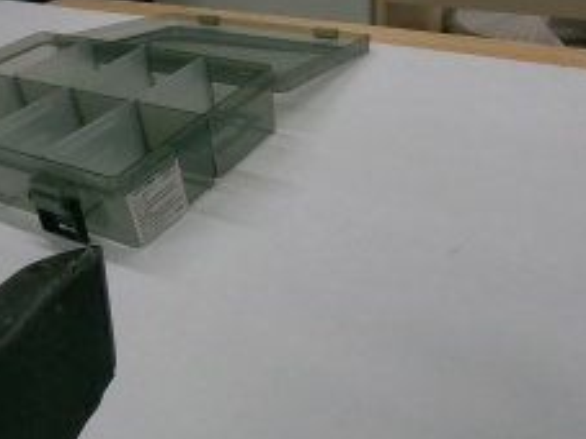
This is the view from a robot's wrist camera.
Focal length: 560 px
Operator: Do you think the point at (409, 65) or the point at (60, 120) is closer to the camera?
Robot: Should be the point at (60, 120).
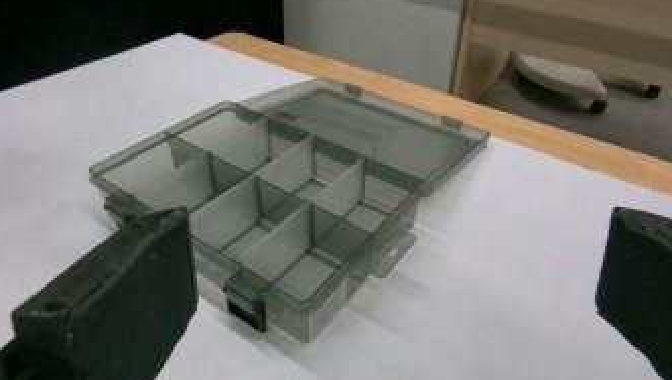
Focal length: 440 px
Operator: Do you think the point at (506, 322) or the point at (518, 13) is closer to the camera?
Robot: Should be the point at (506, 322).
